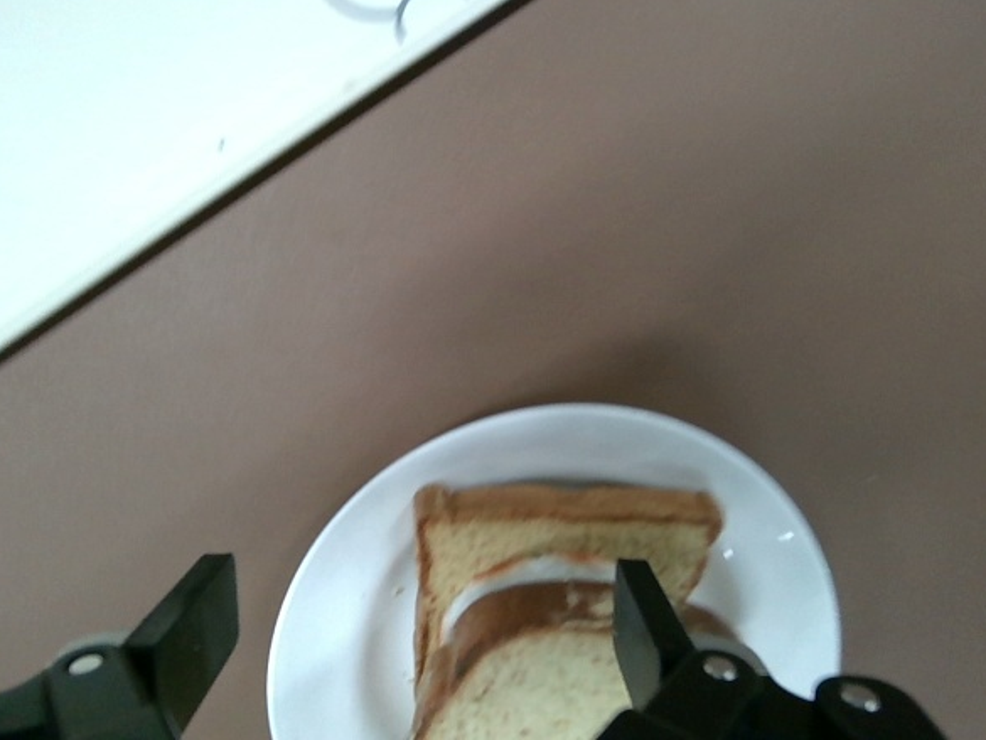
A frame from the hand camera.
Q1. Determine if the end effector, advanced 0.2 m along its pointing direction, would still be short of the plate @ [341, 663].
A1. no

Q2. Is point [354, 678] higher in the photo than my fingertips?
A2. No.

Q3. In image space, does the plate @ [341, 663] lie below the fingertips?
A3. Yes.

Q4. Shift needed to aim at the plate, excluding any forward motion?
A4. Needs 0.04 m left and 0.08 m down to point at the plate.

